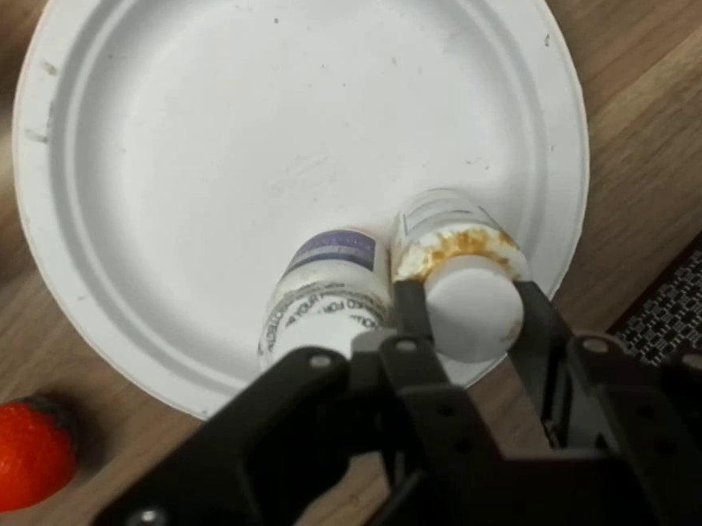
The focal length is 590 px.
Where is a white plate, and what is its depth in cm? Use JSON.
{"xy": [279, 93], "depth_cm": 23.8}
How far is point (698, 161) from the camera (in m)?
0.233
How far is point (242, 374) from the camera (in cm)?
25.9
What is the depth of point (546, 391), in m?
0.138
